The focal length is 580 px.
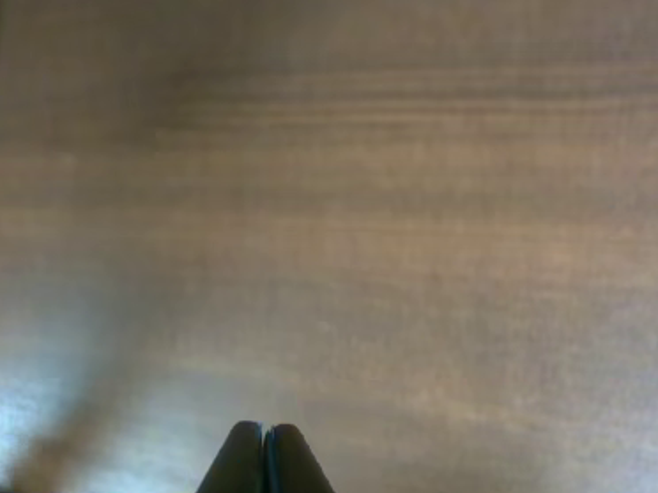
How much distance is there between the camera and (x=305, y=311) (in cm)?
38.5

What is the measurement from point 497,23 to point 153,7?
259 mm

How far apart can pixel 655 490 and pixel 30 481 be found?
446 millimetres

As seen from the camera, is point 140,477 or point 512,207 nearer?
point 512,207

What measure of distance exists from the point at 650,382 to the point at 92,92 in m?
0.434

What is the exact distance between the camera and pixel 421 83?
0.368 m

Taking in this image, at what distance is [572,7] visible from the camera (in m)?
0.343

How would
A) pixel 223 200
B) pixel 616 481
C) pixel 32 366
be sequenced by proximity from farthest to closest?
pixel 32 366 → pixel 223 200 → pixel 616 481

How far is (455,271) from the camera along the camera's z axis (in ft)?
1.168

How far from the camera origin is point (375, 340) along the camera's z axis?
1.212 ft

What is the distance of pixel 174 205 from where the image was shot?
42.2cm

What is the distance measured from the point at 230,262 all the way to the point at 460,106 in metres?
0.184

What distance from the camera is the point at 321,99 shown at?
38.9 centimetres

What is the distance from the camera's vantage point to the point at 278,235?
39.4 centimetres

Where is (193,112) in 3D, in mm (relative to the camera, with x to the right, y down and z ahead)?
(-102, -101, 421)

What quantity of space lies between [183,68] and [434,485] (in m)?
0.337

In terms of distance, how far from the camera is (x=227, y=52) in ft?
1.358

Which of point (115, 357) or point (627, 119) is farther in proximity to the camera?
point (115, 357)

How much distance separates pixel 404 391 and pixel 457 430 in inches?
1.46

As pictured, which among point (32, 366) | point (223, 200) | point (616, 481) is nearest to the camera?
point (616, 481)

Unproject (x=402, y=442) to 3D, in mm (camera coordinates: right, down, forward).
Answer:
(44, 121, 361)

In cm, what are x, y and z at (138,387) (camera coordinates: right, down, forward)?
(-14.5, 10.8, 42.4)

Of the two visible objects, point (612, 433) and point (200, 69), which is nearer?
point (612, 433)
